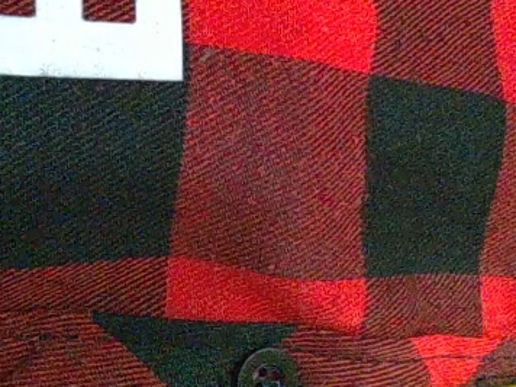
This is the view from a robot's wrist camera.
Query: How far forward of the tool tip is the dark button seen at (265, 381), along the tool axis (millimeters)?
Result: 7
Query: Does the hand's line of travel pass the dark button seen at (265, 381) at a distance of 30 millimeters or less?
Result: yes
